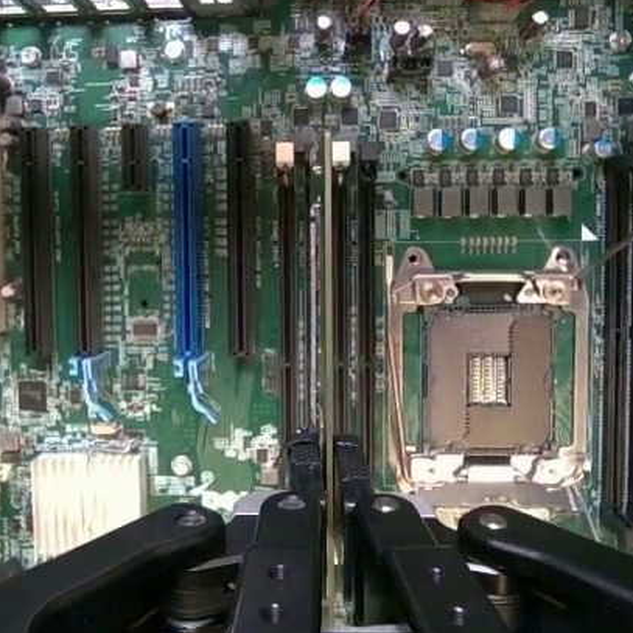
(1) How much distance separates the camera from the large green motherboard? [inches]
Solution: 9.7 in
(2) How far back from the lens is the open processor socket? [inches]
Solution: 9.3 in
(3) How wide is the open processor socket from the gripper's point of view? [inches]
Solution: 3.0 in
